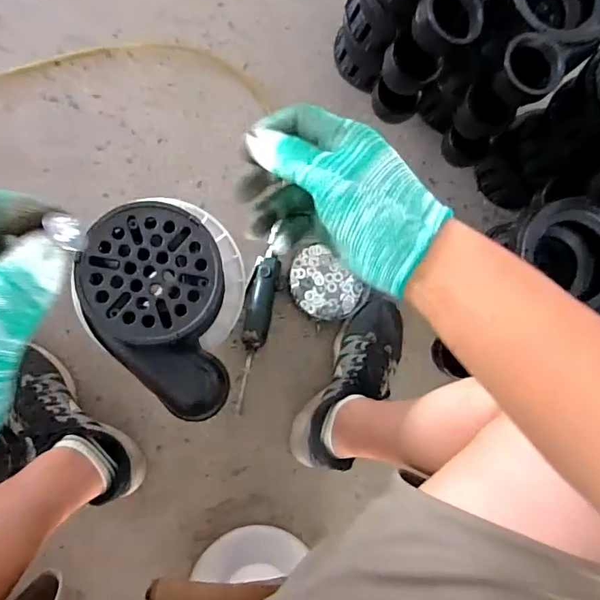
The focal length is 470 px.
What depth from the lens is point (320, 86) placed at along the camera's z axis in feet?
2.66

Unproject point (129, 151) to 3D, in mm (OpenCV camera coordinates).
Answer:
(-270, -234, 723)

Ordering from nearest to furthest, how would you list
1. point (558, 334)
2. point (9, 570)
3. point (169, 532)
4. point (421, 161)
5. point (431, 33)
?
point (558, 334), point (9, 570), point (431, 33), point (169, 532), point (421, 161)

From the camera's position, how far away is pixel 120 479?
0.61 m

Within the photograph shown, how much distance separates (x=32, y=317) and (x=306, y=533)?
70.4 cm

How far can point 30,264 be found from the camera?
179 mm

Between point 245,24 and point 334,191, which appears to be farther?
point 245,24

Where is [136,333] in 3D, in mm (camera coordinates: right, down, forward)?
(-153, 31, 423)

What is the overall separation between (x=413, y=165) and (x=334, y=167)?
60.8 cm

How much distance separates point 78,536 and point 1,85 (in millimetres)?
702

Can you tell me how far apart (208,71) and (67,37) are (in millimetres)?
230

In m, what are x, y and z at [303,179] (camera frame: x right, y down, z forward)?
(0.001, -0.075, 0.295)

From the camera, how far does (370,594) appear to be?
39.9 centimetres

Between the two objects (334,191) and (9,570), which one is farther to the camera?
(9,570)

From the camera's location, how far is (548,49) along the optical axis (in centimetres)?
58.6

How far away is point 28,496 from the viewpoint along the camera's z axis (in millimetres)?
464

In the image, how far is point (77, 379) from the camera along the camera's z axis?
696mm

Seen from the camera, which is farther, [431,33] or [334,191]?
[431,33]

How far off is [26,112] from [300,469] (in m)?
0.71

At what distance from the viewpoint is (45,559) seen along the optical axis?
0.65 meters

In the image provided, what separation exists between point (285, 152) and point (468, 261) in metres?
0.13

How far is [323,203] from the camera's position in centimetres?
29.4

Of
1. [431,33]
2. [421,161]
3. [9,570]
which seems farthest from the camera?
[421,161]
